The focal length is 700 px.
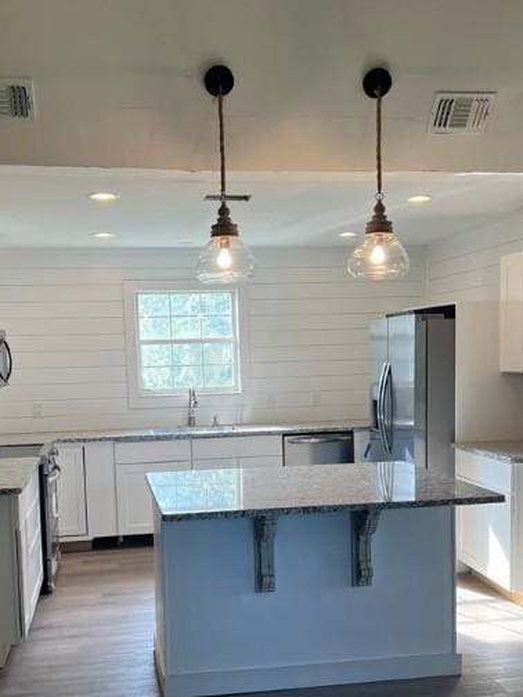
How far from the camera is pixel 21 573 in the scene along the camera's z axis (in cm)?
336

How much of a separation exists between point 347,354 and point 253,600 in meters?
3.73

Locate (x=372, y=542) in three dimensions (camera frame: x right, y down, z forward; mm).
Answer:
(514, 898, 3159)

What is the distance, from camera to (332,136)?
3276 mm

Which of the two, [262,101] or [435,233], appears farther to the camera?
[435,233]

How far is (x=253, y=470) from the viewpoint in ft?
11.6

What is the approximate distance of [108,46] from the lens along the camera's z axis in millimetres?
2773

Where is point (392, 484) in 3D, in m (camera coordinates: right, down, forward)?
(0.59, 0.62, 3.11)

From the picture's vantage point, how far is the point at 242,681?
301cm

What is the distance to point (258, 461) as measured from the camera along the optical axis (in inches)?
222

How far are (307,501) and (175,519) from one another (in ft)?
1.81

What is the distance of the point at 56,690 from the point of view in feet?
9.97

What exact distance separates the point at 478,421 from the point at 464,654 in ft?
5.67

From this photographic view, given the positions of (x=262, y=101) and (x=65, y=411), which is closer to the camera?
(x=262, y=101)

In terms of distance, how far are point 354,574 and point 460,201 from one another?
8.35 ft

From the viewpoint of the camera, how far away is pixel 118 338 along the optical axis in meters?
6.08

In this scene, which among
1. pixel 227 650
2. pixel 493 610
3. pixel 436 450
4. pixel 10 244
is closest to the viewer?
pixel 227 650

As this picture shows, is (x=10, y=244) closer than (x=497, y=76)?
No

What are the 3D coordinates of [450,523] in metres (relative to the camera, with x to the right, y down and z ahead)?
(0.88, 0.82, 3.22)

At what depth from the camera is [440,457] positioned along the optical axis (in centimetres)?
474

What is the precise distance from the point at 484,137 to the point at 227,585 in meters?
2.39

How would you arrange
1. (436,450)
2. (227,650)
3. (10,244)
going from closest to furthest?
(227,650) → (436,450) → (10,244)

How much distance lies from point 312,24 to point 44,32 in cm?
100
